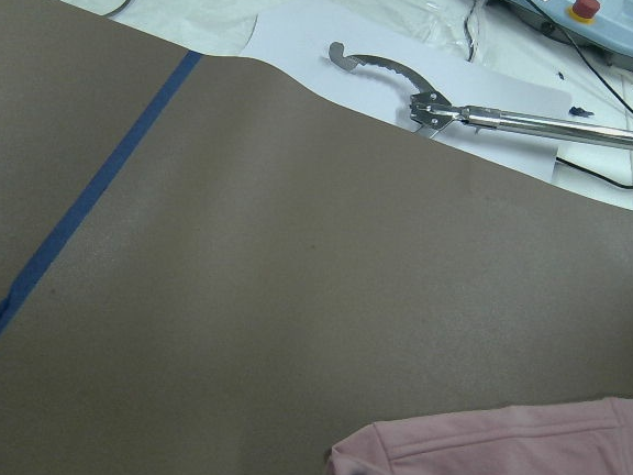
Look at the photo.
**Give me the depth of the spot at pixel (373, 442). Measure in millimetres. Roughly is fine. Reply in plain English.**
From the lens, the spot at pixel (373, 442) is about 233 mm away.

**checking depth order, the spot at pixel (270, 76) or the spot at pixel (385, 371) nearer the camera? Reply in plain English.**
Of the spot at pixel (270, 76) and the spot at pixel (385, 371), the lower depth value goes to the spot at pixel (385, 371).

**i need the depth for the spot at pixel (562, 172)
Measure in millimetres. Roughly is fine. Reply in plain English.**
Measured from the camera, the spot at pixel (562, 172) is 524 mm away.

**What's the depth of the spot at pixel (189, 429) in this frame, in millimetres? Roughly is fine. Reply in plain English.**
The image puts the spot at pixel (189, 429) at a depth of 220 mm.

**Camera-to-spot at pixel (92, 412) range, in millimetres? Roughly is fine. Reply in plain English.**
The depth of the spot at pixel (92, 412) is 215 mm.

